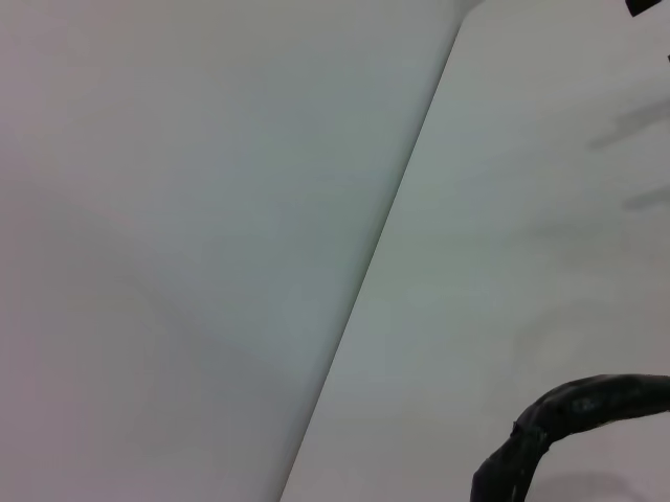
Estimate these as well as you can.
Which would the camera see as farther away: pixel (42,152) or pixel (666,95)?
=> That's pixel (666,95).
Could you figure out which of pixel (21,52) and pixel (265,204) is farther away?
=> It's pixel (265,204).
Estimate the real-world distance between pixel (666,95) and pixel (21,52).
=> Around 436 mm.
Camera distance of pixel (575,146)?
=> Maybe 500 mm.
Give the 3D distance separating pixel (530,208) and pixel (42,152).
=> Estimated: 338 mm.
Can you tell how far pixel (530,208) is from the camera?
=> Roughly 485 mm from the viewpoint.
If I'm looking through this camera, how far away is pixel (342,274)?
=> I'd say 526 mm.
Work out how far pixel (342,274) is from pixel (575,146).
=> About 208 mm, straight-line.
